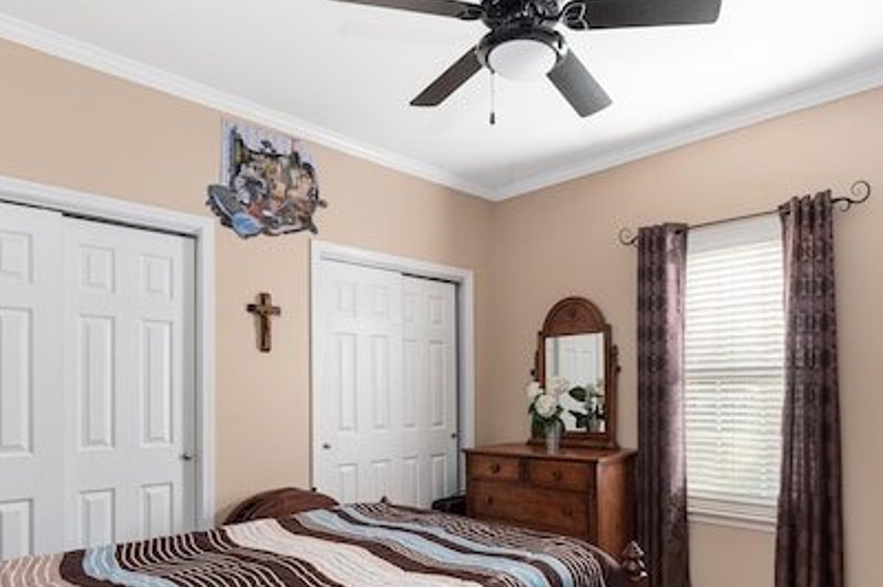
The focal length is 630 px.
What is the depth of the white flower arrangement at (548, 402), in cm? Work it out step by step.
Opposite edges: (561, 377), (561, 427)
True size: about 32.2 cm
Size in pixels = 427 - 377 = 50 px
Depth = focal length * true size / size in pixels = 630 * 32.2 / 50 = 405.7 cm
